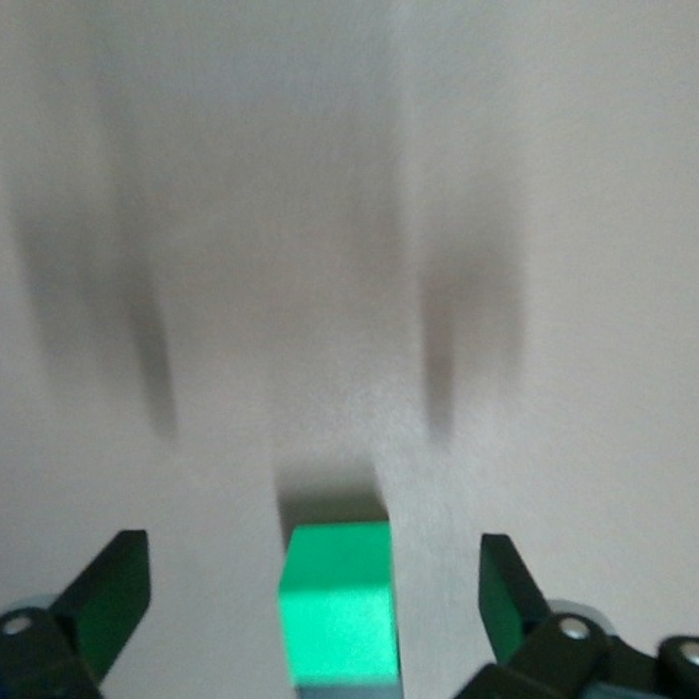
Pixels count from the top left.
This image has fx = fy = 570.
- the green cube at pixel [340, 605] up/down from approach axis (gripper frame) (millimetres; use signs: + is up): -11
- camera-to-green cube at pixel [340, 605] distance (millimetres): 165
